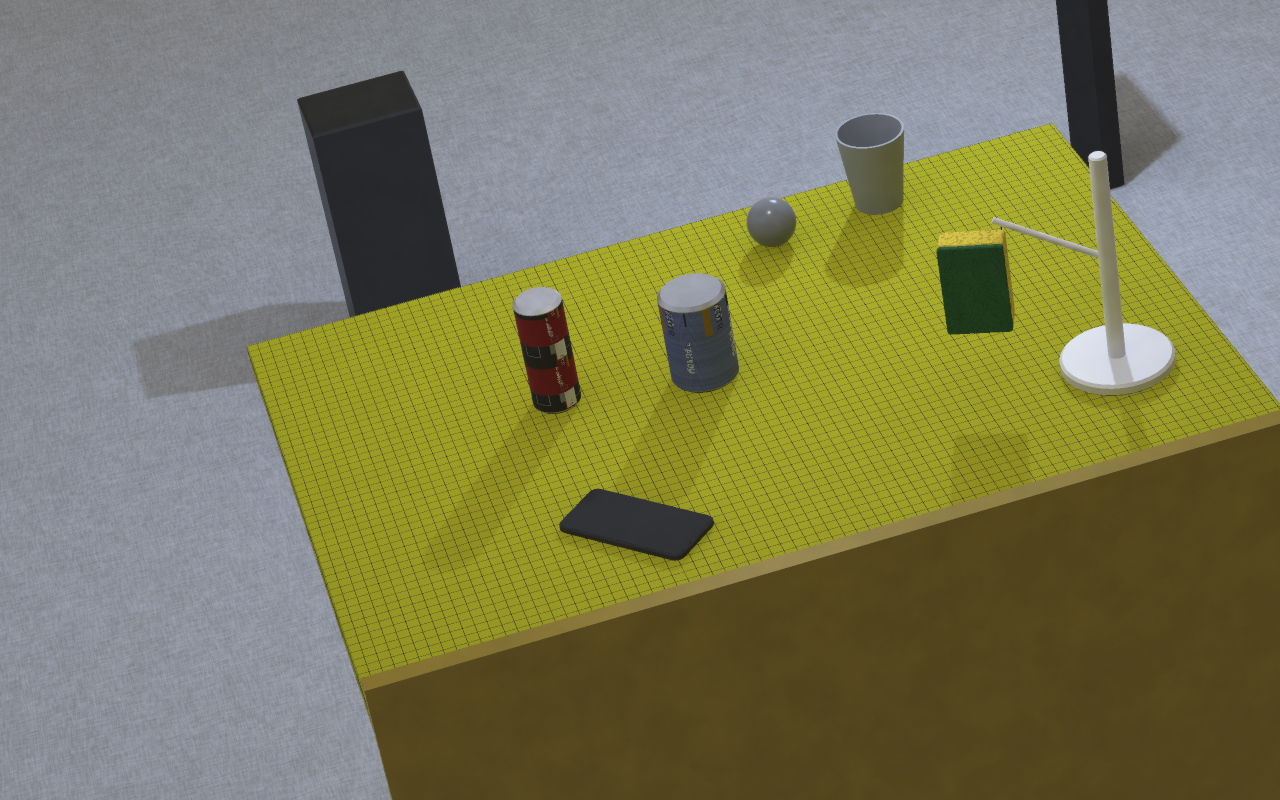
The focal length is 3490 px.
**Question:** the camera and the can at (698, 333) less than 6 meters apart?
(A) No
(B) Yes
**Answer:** B

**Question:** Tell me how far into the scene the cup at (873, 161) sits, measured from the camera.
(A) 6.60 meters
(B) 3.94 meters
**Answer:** B

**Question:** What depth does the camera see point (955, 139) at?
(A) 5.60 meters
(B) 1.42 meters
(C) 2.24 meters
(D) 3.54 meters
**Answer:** A

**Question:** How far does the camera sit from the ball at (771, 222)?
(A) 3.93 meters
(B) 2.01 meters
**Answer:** A

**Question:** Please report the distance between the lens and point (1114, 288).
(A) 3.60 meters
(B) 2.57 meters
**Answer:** A

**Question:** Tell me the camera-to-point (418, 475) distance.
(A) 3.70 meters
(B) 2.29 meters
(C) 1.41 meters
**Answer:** A

